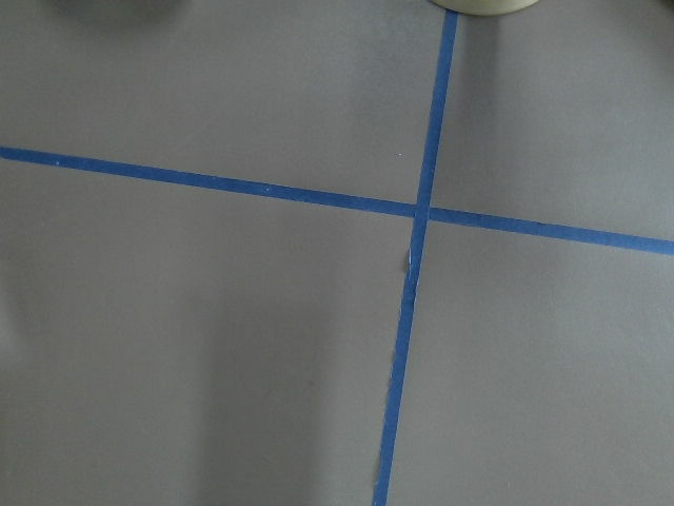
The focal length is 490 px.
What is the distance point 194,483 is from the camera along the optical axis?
1.190ft

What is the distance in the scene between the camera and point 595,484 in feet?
1.142

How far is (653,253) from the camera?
356 millimetres

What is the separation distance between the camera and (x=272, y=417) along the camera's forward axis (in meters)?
0.363

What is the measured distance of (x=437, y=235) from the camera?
1.198 ft

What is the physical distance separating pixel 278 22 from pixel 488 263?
247 mm

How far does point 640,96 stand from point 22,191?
48.2cm

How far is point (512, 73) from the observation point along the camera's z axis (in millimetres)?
370

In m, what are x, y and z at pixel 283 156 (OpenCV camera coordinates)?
(-0.042, -0.073, 0.375)

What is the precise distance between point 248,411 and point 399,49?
11.77 inches

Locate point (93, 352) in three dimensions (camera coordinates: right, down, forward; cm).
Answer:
(-18.8, 7.8, 37.3)

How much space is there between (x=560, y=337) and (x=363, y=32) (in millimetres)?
274

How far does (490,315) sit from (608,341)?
86mm

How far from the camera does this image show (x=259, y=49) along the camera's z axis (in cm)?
38.2

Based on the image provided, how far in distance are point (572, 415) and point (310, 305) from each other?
0.207 metres

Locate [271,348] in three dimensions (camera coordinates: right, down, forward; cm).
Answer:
(-5.0, 7.3, 36.6)

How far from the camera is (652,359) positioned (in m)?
0.352

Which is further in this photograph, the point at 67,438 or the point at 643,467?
the point at 67,438

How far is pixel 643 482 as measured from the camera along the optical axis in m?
0.347
